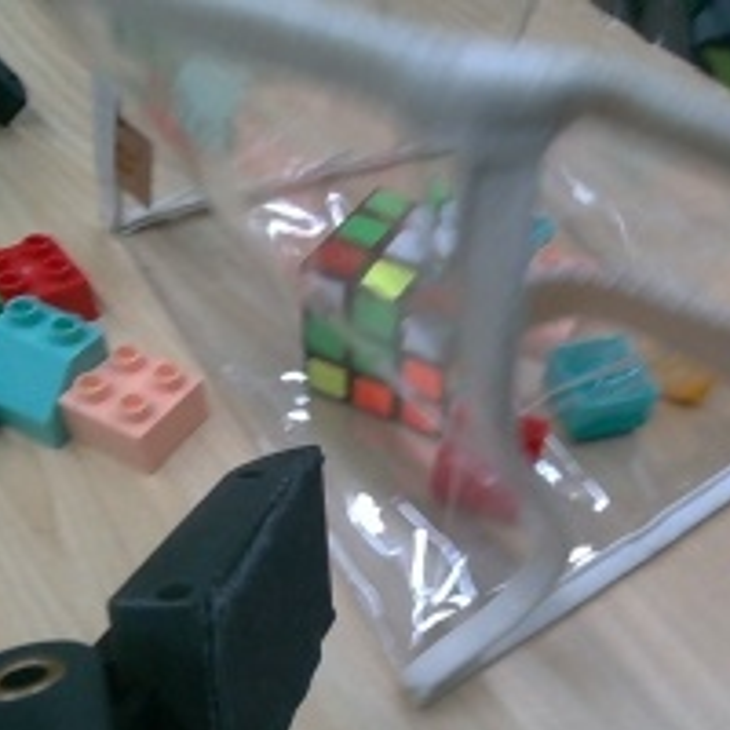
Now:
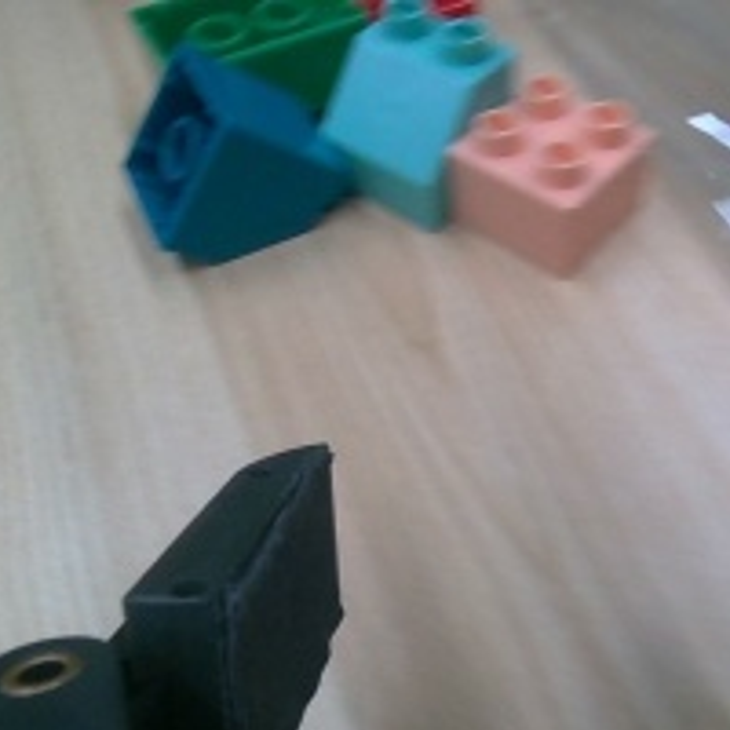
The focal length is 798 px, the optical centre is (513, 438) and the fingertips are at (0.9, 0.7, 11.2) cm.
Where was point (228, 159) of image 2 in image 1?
out of view
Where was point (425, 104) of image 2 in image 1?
[41, 369]
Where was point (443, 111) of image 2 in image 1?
[54, 374]
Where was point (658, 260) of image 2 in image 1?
[215, 456]
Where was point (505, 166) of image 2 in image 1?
[97, 409]
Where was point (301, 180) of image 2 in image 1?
out of view
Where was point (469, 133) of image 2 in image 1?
[71, 389]
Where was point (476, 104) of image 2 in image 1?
[76, 369]
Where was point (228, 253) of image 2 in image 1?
out of view
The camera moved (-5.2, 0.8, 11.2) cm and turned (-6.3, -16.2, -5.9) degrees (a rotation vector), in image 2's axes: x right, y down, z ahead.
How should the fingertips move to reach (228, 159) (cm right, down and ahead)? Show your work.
Match in image 1: out of view, so can't triangulate
Depth ≈ 15.5 cm
Right of the camera = (x − centre x) × depth / focal length = (228 − 513) × 15.5 / 798 = -5.5 cm
Down from the camera = (y − centre y) × depth / focal length = (159 − 438) × 15.5 / 798 = -5.4 cm
From the fingertips = (right, down, depth) − fingertips = (-5.5, -5.4, 15.5) − (0.9, 0.7, 11.2) = (-6.4, -6.1, 4.3) cm
Between the fingers? no
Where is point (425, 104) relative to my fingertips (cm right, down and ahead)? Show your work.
Match in image 1: (41, 369)
Lens distortion: small
Corrected for the turn = (41, 369) rotated by (6.3, 16.2, 5.9) degrees = (315, 259)
Shift in y = 259 − 104 = 155 px
Pixels from centre = 259 − 438 = -179 px
Depth = (focal length × move down − pixels from centre × move ahead) / shift = (798 × 0.8 − (-179) × 11.2) / 155 = (638.4 − (-2004.8)) / 155 = 2643.2 / 155 = 17.1 cm
Right of the camera = (x − centre x) × depth / focal length = (425 − 513) × 17.1 / 798 = -1.9 cm
Down from the camera = (y − centre y) × depth / focal length = (104 − 438) × 17.1 / 798 = -7.2 cm
From the fingertips = (right, down, depth) − fingertips = (-1.9, -7.2, 17.1) − (0.9, 0.7, 11.2) = (-2.8, -7.9, 5.9) cm
Between the fingers? no
